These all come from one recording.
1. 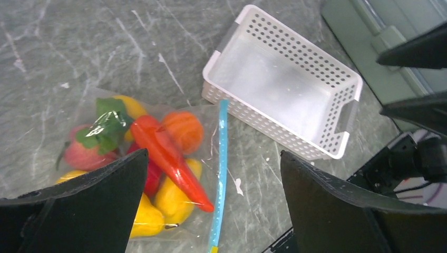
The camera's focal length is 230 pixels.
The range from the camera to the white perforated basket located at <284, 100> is 0.512 metres.
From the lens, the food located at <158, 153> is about 0.320 metres away.
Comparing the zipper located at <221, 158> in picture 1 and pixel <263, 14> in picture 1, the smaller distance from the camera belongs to the zipper located at <221, 158> in picture 1.
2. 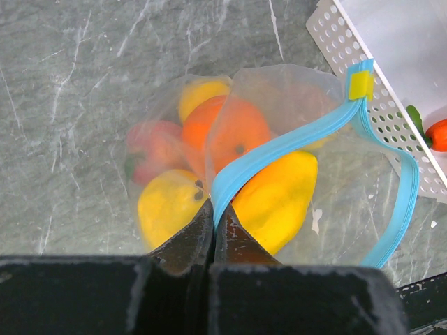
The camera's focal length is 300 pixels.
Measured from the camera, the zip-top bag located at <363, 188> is 0.393 metres away.
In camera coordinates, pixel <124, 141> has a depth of 0.349 metres.
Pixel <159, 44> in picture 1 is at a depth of 0.469 metres.
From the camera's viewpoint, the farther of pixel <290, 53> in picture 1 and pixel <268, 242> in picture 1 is pixel <290, 53> in picture 1.
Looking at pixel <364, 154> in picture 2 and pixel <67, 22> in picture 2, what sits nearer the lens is pixel <67, 22> in picture 2.
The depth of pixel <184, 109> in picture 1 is 0.445 metres.
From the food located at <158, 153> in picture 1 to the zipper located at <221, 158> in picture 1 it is 0.111 metres.
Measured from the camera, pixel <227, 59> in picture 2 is 0.365 metres away.
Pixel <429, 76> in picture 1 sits 0.482 metres from the camera.
